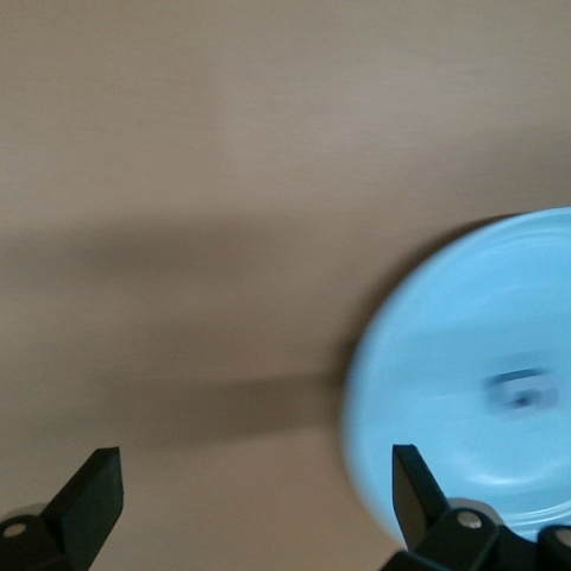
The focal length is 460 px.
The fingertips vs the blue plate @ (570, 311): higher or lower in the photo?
lower
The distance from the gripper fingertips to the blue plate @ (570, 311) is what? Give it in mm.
178 millimeters
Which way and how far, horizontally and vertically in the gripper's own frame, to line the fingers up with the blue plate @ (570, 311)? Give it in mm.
right: 157 millimeters and up: 39 millimeters
